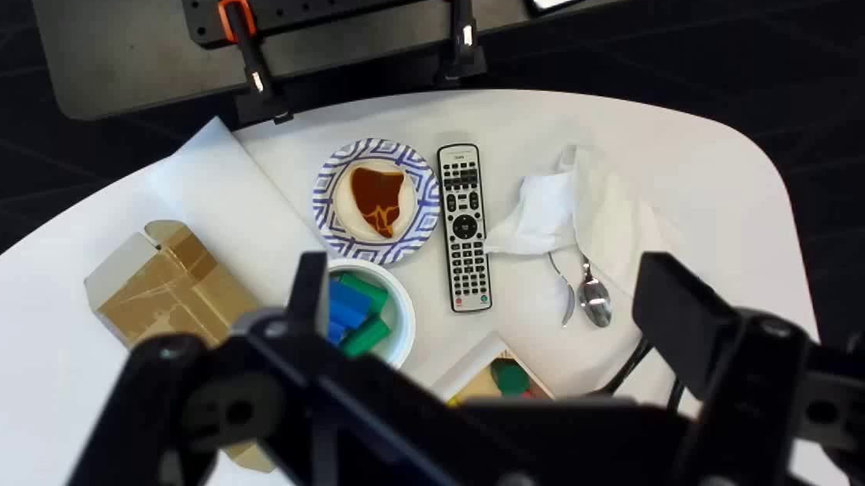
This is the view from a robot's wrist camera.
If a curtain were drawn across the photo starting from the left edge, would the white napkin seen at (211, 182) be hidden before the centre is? yes
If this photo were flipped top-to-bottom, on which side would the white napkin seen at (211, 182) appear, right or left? left
